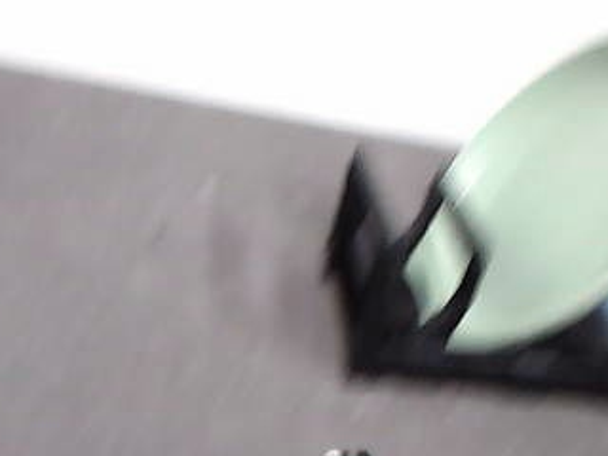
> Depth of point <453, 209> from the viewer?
Point <453, 209> appears at a camera distance of 48.7 cm.
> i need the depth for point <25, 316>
Relative to the camera, point <25, 316> sits at a depth of 42.8 cm.
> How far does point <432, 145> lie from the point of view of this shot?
Looking through the camera, point <432, 145> is about 80.8 cm away.
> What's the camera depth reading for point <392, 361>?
The estimated depth of point <392, 361> from the camera is 43.6 cm.
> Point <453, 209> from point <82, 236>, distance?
distance from point <453, 209> to point <82, 236> is roughly 21.6 cm
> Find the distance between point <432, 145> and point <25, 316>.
From point <432, 145> to point <25, 316> it is 47.4 cm.
